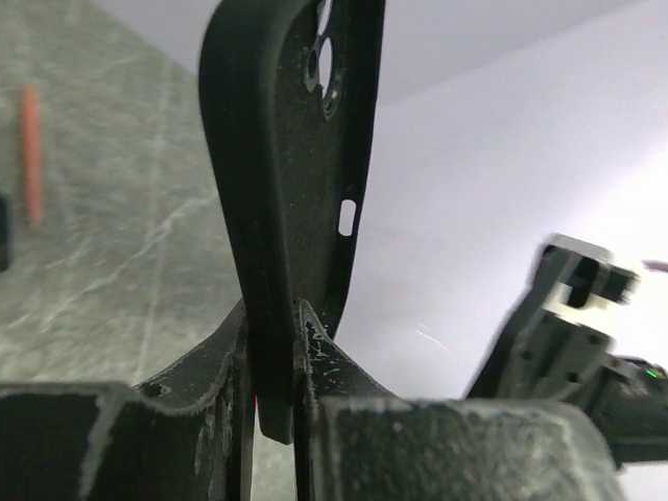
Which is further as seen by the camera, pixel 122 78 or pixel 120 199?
pixel 122 78

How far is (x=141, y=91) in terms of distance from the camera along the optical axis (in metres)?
0.572

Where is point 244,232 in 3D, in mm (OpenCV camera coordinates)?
(-19, -4, 95)

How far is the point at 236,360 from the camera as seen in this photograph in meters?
0.092

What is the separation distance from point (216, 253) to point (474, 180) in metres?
0.492

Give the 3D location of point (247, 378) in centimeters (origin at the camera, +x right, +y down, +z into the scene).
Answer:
(-2.1, 3.1, 10.6)

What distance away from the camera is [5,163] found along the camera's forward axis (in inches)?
14.58

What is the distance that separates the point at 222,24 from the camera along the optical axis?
75mm

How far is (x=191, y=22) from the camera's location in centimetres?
60.5

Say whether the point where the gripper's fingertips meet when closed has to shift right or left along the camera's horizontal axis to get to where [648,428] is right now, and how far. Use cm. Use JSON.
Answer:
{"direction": "right", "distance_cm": 24.1}

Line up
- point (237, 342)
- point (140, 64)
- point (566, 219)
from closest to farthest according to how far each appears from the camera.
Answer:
point (237, 342), point (140, 64), point (566, 219)

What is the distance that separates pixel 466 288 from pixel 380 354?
7.85 inches

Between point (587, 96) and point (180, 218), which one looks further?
point (587, 96)

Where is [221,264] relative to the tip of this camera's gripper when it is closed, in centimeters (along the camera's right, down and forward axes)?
(-14.3, 0.2, 48.9)

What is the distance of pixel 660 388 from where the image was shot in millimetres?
345

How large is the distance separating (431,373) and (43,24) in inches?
30.06

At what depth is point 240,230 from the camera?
9.5 centimetres

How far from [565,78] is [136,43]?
0.708 m

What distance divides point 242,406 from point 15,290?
35.4cm

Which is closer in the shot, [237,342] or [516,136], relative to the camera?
[237,342]

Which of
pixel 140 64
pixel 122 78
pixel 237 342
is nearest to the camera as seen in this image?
pixel 237 342

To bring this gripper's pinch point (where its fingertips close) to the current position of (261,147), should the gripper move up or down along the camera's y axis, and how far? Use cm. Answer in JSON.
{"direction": "up", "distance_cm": 3.7}

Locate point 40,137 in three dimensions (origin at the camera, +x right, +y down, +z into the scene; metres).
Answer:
(-0.283, -0.109, 0.410)

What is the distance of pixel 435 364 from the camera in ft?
2.708

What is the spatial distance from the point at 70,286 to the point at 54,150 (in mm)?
137

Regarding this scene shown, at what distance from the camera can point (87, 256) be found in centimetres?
42.6

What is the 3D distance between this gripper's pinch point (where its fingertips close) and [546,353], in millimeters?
219
